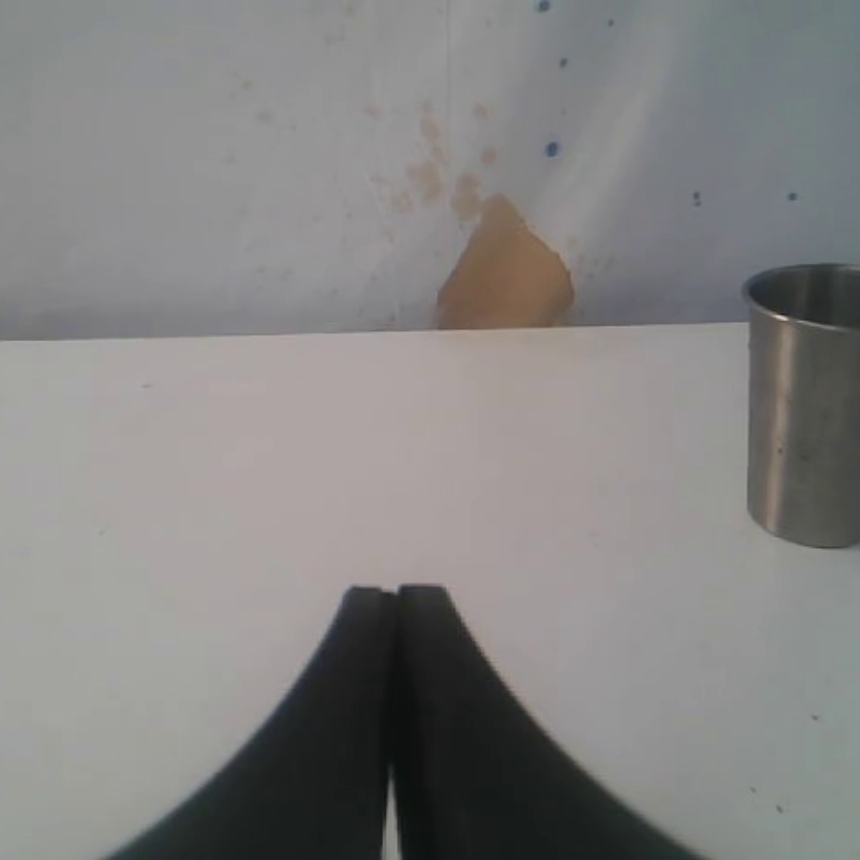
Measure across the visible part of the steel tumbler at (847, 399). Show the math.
Real size ≈ 13.9 cm
Edge pixels: (847, 265), (847, 547)
Size in pixels = 547 - 265 = 282 px
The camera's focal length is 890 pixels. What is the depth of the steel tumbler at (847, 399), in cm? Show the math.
Distance from the camera = focal length * real size / size in pixels = 890 * 13.9 / 282 = 43.9 cm
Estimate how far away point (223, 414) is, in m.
0.642
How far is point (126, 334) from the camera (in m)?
0.837
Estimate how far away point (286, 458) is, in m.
0.571
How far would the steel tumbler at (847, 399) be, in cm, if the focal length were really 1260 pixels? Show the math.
Distance from the camera = focal length * real size / size in pixels = 1260 * 13.9 / 282 = 62.1 cm
